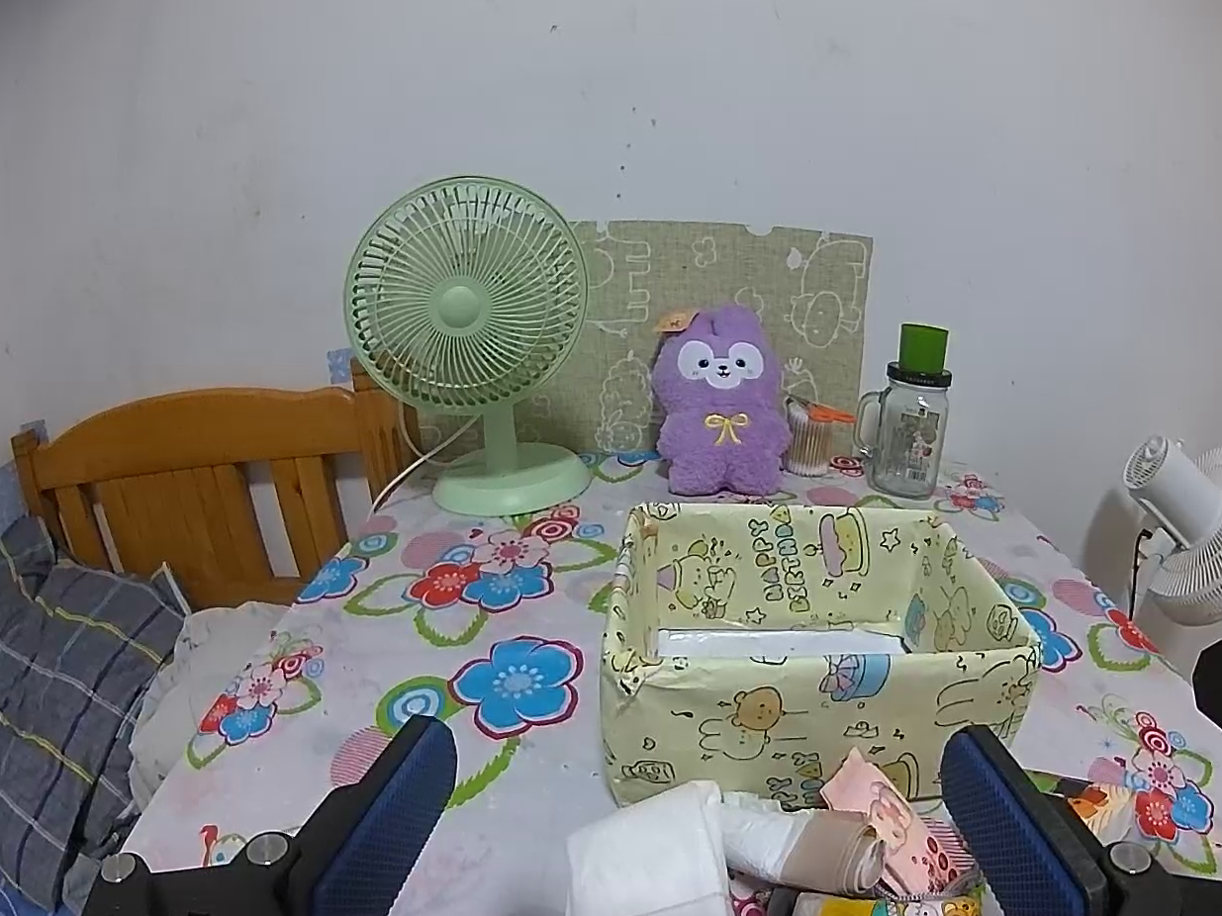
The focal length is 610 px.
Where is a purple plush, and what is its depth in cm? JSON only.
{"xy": [716, 398], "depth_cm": 60.9}
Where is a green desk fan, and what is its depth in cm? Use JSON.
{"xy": [471, 341], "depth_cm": 45.9}
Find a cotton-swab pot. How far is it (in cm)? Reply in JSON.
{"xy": [810, 435], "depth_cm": 66.5}
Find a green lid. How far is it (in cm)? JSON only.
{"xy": [923, 348], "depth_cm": 57.7}
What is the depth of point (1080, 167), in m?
0.589
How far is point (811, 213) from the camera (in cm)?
62.8
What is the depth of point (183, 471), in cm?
66.5
